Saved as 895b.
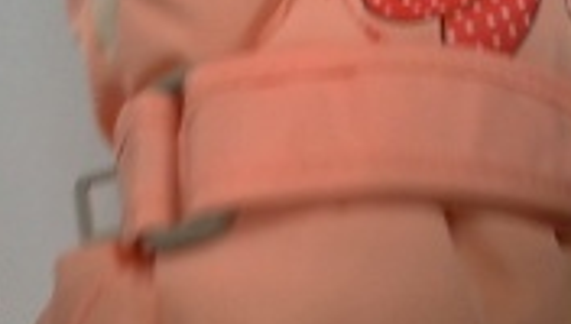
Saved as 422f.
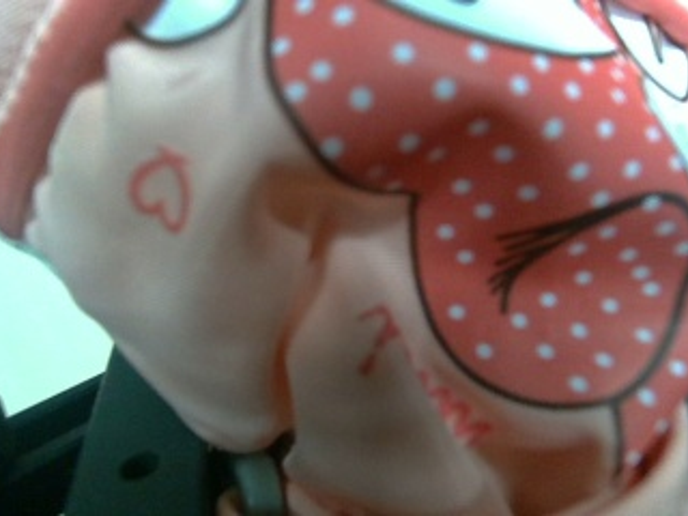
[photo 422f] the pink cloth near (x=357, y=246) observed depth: 5.4 cm
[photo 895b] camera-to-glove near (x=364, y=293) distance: 8.8 cm
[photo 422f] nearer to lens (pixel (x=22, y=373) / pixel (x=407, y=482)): pixel (x=407, y=482)
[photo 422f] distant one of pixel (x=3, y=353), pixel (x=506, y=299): pixel (x=3, y=353)
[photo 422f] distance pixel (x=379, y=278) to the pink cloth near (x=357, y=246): 0.5 cm
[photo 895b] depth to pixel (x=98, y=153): 17.9 cm
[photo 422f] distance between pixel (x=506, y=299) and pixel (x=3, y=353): 27.8 cm
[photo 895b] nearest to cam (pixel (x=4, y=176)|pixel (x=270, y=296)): pixel (x=270, y=296)
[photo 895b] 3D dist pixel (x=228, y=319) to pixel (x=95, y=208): 9.5 cm
